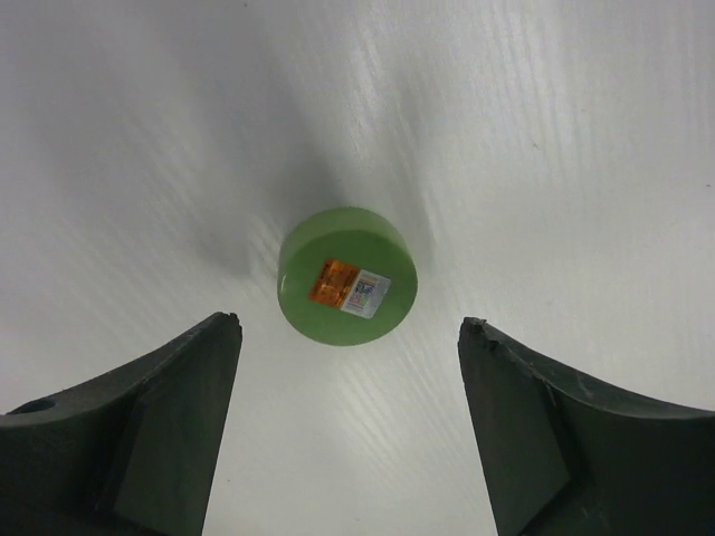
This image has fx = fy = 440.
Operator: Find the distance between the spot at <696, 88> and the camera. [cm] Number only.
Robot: 15
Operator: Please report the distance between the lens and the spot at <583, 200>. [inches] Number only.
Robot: 6
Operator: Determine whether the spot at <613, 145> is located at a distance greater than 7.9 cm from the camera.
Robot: Yes
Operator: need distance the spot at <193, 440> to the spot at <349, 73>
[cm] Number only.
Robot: 11
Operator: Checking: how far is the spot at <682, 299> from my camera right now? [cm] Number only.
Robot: 19
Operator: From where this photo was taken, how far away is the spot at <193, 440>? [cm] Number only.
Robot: 11
